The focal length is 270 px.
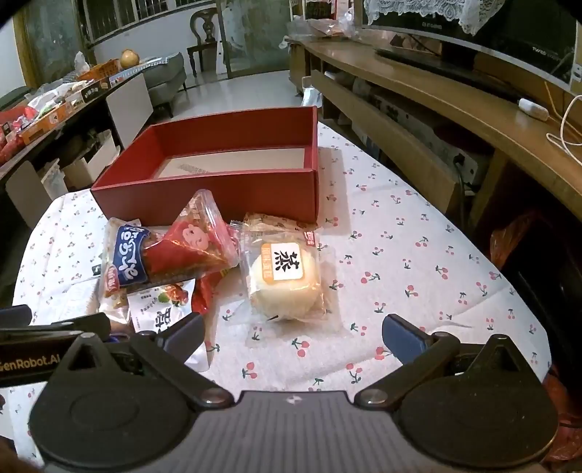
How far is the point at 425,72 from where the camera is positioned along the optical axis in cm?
38.5

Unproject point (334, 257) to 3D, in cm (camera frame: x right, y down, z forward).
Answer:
(4.1, 0.3, 26.2)

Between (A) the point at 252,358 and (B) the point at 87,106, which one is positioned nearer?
(A) the point at 252,358

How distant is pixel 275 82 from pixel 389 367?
2.137 meters

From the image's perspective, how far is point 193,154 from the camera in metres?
0.421

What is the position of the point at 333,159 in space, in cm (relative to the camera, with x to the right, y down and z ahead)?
(6.1, -14.1, 38.4)

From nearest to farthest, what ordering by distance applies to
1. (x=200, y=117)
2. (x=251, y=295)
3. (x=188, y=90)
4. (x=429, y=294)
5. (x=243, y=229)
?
(x=251, y=295)
(x=429, y=294)
(x=243, y=229)
(x=200, y=117)
(x=188, y=90)

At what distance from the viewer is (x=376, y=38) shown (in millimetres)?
725

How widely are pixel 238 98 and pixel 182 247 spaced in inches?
68.10

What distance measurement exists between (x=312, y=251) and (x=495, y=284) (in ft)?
0.649

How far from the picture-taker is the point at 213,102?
156.8 cm

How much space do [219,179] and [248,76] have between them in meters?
2.429

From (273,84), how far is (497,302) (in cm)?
206.4

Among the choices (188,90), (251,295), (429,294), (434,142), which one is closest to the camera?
(251,295)

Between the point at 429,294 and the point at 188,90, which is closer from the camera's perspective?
the point at 429,294

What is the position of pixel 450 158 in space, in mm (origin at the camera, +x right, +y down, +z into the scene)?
(218, -132, 309)

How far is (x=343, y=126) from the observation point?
2.617 ft

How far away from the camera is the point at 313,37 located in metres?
0.864

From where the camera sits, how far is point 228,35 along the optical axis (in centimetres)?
194.0

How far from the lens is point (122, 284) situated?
0.200 m

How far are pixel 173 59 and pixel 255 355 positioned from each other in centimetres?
192.9

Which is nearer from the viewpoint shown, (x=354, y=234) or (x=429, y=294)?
(x=429, y=294)

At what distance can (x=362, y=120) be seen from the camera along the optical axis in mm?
461
